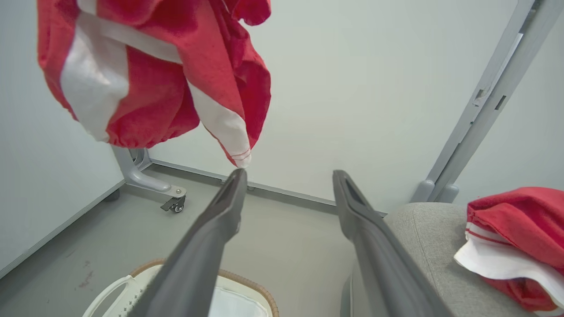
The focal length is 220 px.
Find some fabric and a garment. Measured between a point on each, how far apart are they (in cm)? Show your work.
Fabric: at (425, 223), depth: about 33.7 cm
Garment: at (512, 251), depth: about 22.8 cm
Offset across the image: about 3.0 cm
Depth offset = 33.7 - 22.8 = 10.9 cm
Total distance = sqrt(offset across the image^2 + depth offset^2) = sqrt(3.0^2 + 10.9^2) = 11.3 cm
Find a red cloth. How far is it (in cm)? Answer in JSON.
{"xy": [520, 214], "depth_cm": 21.9}
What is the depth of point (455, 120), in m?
0.53
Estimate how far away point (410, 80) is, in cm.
50.7
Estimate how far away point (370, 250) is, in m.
0.07
